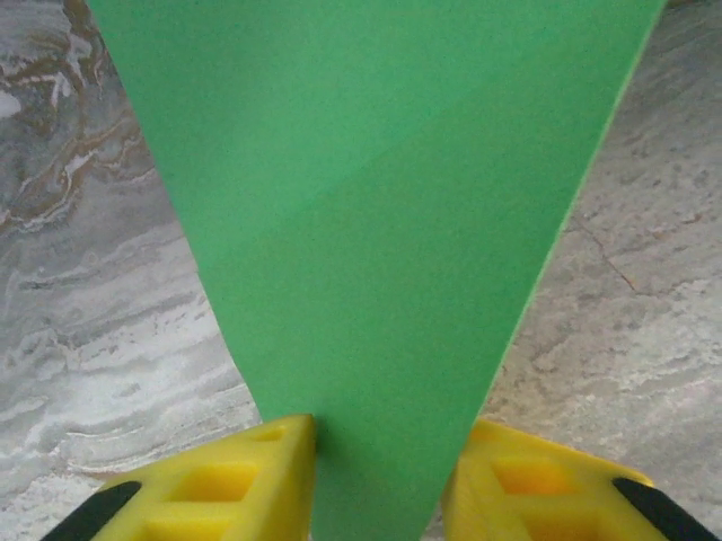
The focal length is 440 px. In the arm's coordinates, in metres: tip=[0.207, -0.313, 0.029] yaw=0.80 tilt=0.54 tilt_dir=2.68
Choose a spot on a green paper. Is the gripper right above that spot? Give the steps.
Green paper: at (372, 162)
Spot straight below the gripper: (372, 437)
Offset right in the image ≈ 0.004 m
Offset up in the image ≈ 0.054 m
Image right, in the arm's axes = (cos(yaw), sin(yaw)) = (cos(0.80), sin(0.80)) = (0.697, 0.717)
Image up, in the arm's axes = (-sin(yaw), cos(yaw)) = (-0.717, 0.697)
Move = offset right × image right + offset up × image up = 0.004 × (0.697, 0.717) + 0.054 × (-0.717, 0.697) = (-0.036, 0.041) m
New position = tip + move = (0.207, -0.313) + (-0.036, 0.041) = (0.171, -0.272) m
Length of the move = √((-0.036)² + 0.041²) = 0.055 m
Lined up (within 0.02 m)? 0.055 ≥ 0.02, so no
